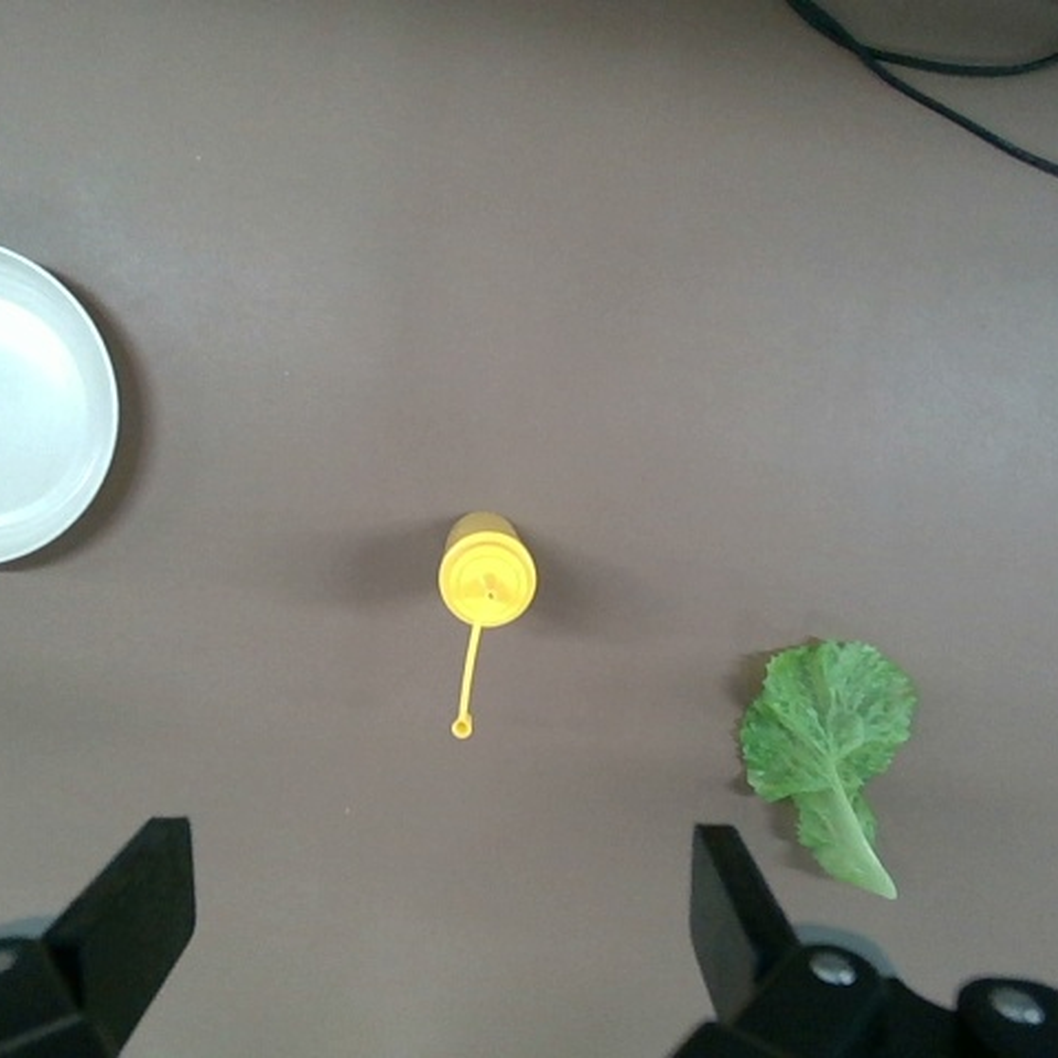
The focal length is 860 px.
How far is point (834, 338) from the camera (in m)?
0.55
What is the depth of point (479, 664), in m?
0.57
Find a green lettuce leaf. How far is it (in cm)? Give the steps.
Position in the image: (825, 726)
Edges: (813, 853), (835, 642)
Apparent span = sqrt((835 - 813)^2 + (853 - 642)^2) = 212 px
Real span: about 14.2 cm
Depth = focal length * real span / apparent span = 860 * 14.2 / 212 = 57.6 cm
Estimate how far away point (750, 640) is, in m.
0.57
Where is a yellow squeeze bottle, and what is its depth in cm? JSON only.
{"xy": [488, 578], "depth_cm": 40.8}
